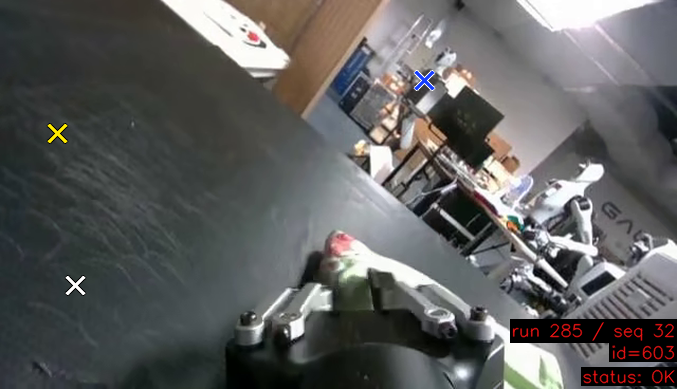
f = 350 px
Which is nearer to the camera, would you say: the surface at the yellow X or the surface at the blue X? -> surface at the yellow X
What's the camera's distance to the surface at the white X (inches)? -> 5.6
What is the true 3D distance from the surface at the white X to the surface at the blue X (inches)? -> 125.4
